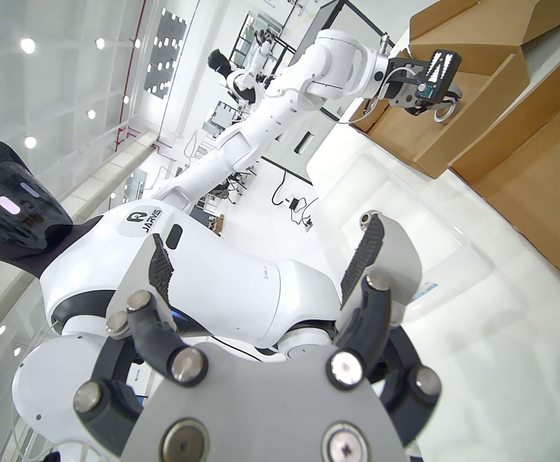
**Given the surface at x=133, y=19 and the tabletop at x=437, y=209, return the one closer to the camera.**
Pretty sure it's the tabletop at x=437, y=209.

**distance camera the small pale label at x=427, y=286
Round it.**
Approximately 0.3 m.

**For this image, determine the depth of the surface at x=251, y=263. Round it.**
The depth is 0.5 m.

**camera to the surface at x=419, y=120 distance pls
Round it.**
Its depth is about 0.5 m.

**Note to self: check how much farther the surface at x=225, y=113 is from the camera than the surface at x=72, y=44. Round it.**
It's 2.5 m farther away.

